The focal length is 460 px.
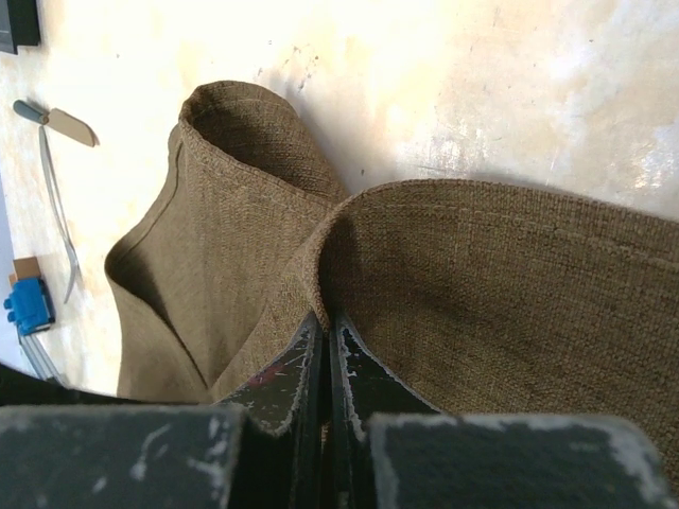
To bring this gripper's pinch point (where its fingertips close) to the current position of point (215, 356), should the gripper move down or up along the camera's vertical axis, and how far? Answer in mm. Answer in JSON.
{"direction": "down", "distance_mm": 33}

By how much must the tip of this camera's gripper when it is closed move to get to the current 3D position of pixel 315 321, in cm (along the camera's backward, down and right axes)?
(1.8, -0.2, -0.3)

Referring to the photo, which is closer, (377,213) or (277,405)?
(277,405)

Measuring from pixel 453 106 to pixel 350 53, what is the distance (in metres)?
0.04

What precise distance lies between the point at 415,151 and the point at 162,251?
0.610 ft

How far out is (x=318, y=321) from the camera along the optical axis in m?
0.13

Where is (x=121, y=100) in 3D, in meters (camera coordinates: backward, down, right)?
(-0.283, -0.095, -0.135)

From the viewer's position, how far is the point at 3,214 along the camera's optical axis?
27.01 inches

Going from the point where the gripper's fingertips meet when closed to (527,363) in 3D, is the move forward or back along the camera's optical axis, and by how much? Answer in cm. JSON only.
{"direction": "back", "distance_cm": 2.8}

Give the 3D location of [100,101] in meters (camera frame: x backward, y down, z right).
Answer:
(-0.308, -0.103, -0.161)

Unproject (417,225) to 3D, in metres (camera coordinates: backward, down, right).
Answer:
(-0.132, -0.008, 0.022)

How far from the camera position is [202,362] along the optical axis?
261mm

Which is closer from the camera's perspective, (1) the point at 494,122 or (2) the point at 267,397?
(2) the point at 267,397

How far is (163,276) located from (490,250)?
214mm

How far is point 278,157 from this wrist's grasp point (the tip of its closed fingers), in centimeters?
6.4

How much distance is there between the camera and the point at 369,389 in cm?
8.4

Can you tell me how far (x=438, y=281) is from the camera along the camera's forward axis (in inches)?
5.27

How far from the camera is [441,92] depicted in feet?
0.41

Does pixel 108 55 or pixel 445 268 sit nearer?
pixel 445 268

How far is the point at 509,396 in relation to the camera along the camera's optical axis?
127mm

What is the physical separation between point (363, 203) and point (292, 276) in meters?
0.04

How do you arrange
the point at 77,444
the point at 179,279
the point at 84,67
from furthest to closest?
the point at 84,67 → the point at 179,279 → the point at 77,444

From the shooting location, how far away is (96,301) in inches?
15.90

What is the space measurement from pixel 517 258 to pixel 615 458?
0.09 m

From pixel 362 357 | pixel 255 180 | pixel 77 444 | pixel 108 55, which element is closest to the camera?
pixel 77 444

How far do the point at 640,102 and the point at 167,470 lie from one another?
106mm

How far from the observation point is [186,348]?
27.4cm
